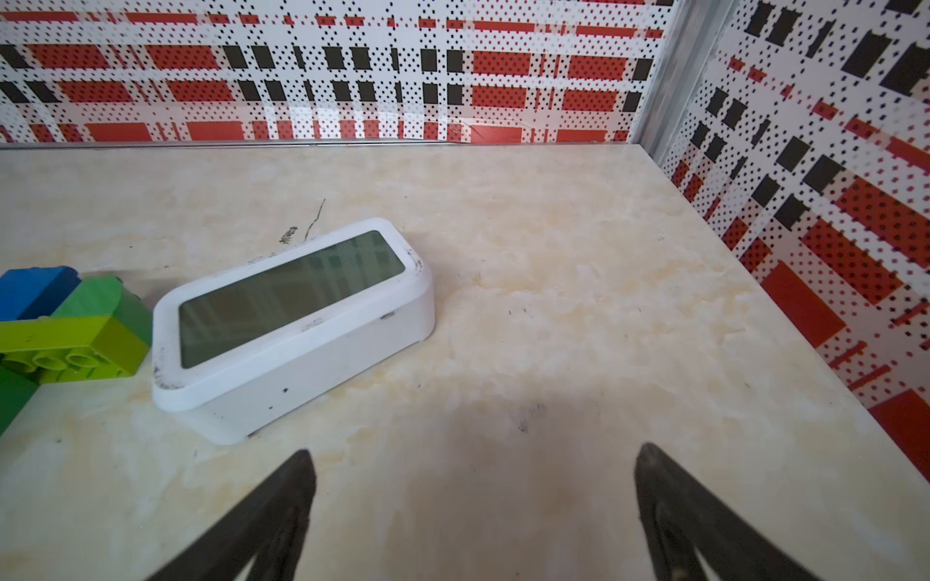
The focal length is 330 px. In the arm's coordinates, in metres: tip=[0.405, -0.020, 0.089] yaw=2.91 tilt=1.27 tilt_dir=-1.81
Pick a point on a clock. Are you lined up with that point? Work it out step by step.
Clock: pixel (292, 327)
Spot straight below the gripper: (462, 532)
Offset right in the picture ~ -0.085 m
Offset up in the picture ~ 0.064 m
Picture right, in the arm's axes = (cos(yaw), sin(yaw)) = (cos(2.91), sin(2.91)) = (-0.973, 0.230)
Picture up, in the arm's axes = (-sin(yaw), cos(yaw)) = (-0.230, -0.973)
Move = offset right * picture right + offset up * picture up = -0.085 * (-0.973, 0.230) + 0.064 * (-0.230, -0.973) = (0.068, -0.082) m
Goal = tip + move = (0.405, -0.020) + (0.068, -0.082) = (0.473, -0.102) m
Distance to move = sqrt(0.068**2 + (-0.082)**2) = 0.107 m
Lined up (within 0.02 m)? 0.107 >= 0.02, so no
